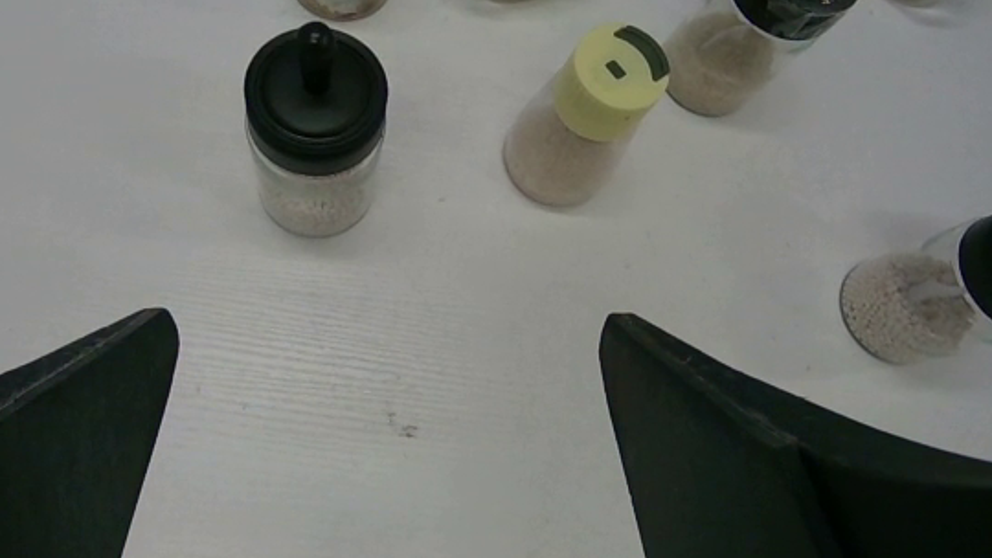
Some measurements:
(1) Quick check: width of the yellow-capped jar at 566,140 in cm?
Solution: To grasp the yellow-capped jar at 566,140, the gripper must open about 4.9 centimeters.
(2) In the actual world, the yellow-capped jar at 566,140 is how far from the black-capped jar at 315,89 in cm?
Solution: The yellow-capped jar at 566,140 and the black-capped jar at 315,89 are 13.2 centimeters apart.
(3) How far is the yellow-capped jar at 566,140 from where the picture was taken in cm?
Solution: In camera coordinates, the yellow-capped jar at 566,140 has a depth of 35.6 centimeters.
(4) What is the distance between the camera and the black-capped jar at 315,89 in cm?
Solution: The depth of the black-capped jar at 315,89 is 29.5 centimeters.
